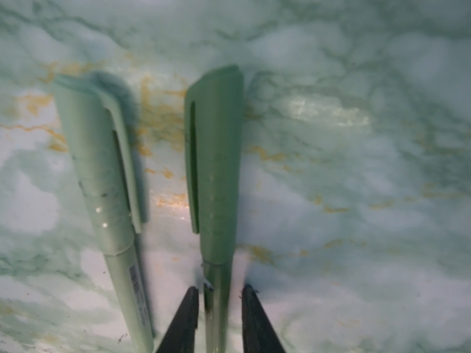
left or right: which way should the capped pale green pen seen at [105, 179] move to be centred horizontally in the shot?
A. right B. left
A. right
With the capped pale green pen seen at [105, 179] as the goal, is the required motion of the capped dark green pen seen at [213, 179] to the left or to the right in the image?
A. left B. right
A. left
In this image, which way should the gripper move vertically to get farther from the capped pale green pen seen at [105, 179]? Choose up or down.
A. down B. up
A. down
